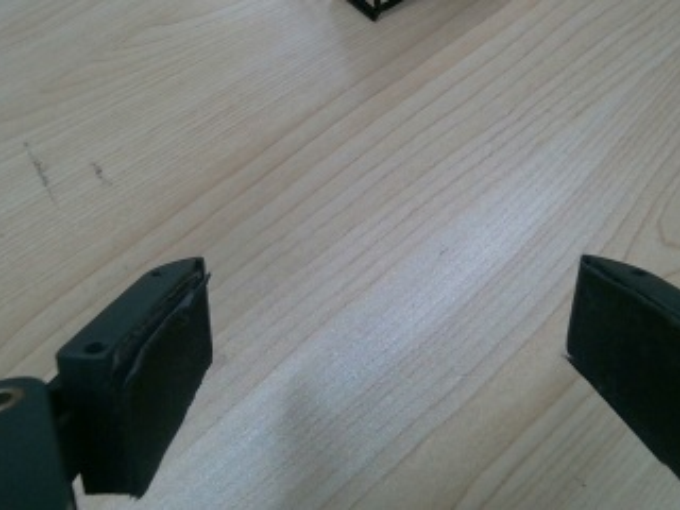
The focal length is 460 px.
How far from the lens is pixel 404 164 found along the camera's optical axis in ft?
0.602

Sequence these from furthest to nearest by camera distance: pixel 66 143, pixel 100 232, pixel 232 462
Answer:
pixel 66 143
pixel 100 232
pixel 232 462

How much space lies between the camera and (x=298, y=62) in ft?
0.696

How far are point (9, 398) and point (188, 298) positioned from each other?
0.103ft

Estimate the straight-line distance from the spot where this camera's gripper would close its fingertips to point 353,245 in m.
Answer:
0.058

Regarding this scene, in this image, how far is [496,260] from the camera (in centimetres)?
16.3

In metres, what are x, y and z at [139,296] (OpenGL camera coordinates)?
(-0.035, -0.007, -0.081)

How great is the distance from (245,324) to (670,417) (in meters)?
0.124

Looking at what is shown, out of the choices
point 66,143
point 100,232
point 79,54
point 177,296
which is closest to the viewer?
point 177,296

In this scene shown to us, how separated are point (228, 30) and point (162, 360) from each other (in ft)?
0.648

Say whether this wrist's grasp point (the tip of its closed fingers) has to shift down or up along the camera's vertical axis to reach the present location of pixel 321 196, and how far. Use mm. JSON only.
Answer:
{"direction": "up", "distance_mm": 30}

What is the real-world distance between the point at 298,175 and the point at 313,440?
0.328 feet

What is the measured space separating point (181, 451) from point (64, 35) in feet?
0.711

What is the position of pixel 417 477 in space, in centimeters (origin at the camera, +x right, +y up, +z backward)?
(2.3, -6.6, -13.7)

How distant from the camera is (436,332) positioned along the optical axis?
0.508 ft

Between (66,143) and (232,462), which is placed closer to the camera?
(232,462)

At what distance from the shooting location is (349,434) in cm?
14.4

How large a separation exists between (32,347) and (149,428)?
0.402 feet

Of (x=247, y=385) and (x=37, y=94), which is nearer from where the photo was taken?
(x=247, y=385)

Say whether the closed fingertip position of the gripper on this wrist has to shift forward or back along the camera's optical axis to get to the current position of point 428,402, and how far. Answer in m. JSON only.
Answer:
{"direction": "forward", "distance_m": 0.032}

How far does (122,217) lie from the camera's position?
7.27 inches

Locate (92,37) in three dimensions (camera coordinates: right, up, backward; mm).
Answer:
(-125, 110, -232)

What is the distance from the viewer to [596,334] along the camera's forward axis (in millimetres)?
90

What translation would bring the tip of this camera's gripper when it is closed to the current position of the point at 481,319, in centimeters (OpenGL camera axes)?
(3.8, -1.4, -4.2)

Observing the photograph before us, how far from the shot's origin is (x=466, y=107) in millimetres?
193

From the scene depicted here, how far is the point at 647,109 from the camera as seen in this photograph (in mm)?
184

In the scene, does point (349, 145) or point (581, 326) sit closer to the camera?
point (581, 326)
